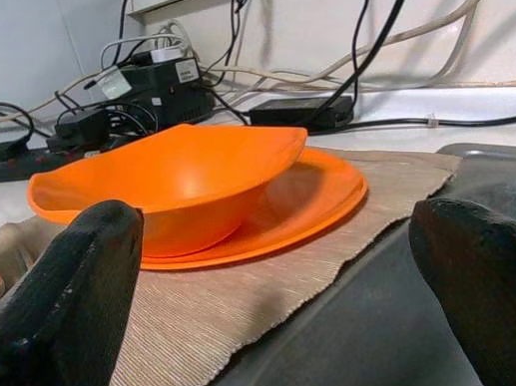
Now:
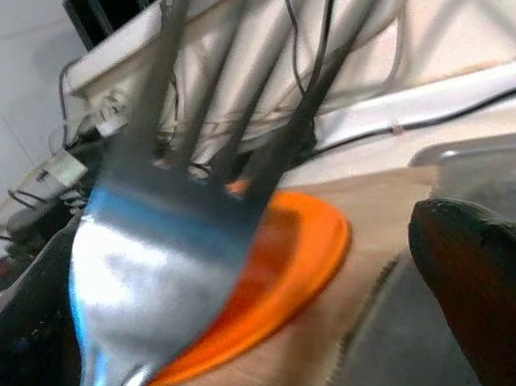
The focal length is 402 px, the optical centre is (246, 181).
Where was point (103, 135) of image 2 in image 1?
[154, 62]
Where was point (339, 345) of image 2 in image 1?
[338, 268]
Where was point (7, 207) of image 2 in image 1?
[51, 107]
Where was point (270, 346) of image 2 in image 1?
[277, 260]
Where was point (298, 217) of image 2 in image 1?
[324, 171]
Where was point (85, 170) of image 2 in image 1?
[130, 90]
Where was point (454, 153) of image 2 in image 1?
[479, 152]
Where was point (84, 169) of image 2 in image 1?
[130, 89]
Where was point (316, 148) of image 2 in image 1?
[352, 122]
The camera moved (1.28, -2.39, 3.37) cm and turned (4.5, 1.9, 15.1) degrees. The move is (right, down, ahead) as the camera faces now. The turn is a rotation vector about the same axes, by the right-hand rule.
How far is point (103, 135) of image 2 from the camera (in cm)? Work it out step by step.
Same point in image 1: (154, 62)
Lens distortion: small
With the camera's turn undone = (154, 62) rotated by (-4.5, -1.9, -15.1) degrees = (118, 124)
Parallax in x = 118 - 103 = 15 px
Pixels from centre = 118 - 246 = -128 px
Depth = (focal length * move right - pixels from centre * move ahead) / parallax = (402 * 1.28 - (-128) * 3.37) / 15 = (514.56 - (-431.36)) / 15 = 945.92 / 15 = 63.1 cm
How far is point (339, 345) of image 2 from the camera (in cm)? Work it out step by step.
Same point in image 1: (338, 268)
Lens distortion: small
With the camera's turn undone = (338, 268) rotated by (-4.5, -1.9, -15.1) degrees = (349, 275)
Parallax in y = 275 - 345 = -70 px
Pixels from centre = 275 - 181 = 94 px
Depth = (focal length * move down - pixels from centre * move ahead) / parallax = (402 * (-2.39) - 94 * 3.37) / (-70) = (-960.78 - 316.78) / (-70) = -1277.56 / (-70) = 18.3 cm
